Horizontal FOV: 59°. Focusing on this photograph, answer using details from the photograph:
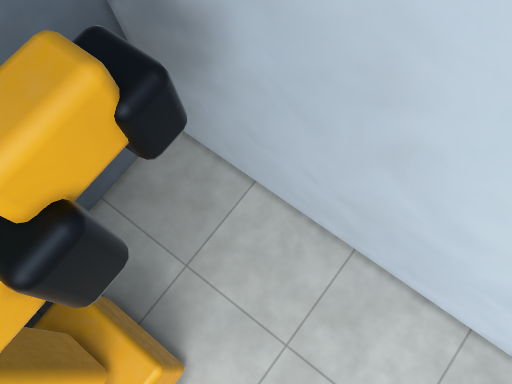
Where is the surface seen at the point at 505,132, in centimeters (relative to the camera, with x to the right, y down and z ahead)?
(48.7, -11.6, 89.0)

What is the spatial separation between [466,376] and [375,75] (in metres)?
1.526

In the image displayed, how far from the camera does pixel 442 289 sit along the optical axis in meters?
1.829

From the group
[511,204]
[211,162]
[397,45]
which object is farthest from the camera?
[211,162]

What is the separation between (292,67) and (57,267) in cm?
75.3

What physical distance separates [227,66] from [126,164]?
1.132 meters

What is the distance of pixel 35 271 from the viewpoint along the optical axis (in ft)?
2.806

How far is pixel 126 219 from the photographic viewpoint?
2.323 meters

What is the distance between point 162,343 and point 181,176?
32.69 inches

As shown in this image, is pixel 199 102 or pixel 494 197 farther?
pixel 199 102

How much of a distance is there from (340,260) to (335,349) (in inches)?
15.77

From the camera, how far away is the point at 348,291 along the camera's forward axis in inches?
82.74

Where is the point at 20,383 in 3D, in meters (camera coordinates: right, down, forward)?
(-0.583, 0.474, 1.129)

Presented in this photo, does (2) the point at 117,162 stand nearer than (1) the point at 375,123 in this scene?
No

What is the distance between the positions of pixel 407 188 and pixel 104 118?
87.7cm

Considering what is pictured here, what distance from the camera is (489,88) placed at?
0.827 m

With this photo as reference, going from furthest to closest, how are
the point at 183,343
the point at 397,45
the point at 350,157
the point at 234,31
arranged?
the point at 183,343
the point at 350,157
the point at 234,31
the point at 397,45

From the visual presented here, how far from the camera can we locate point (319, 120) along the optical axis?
1.353 meters

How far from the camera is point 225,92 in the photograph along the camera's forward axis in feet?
5.416

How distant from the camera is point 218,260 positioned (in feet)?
7.237

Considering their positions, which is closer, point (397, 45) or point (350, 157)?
point (397, 45)

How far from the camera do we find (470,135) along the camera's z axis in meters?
0.965

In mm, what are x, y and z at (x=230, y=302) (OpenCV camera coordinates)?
(-119, 516, 2129)
